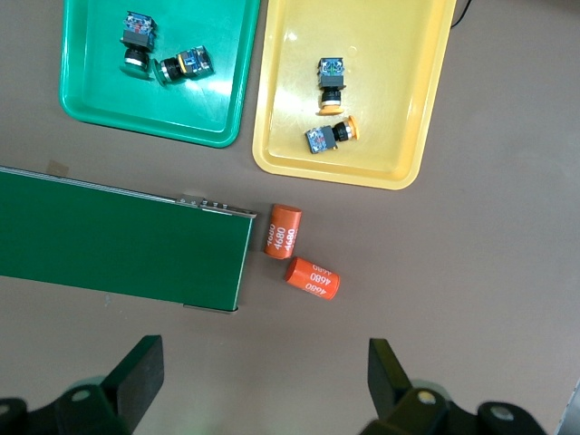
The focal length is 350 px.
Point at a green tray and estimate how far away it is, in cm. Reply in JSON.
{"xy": [190, 111], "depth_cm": 53.0}
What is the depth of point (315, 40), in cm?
52.3
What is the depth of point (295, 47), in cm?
52.3
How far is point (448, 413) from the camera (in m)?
0.099
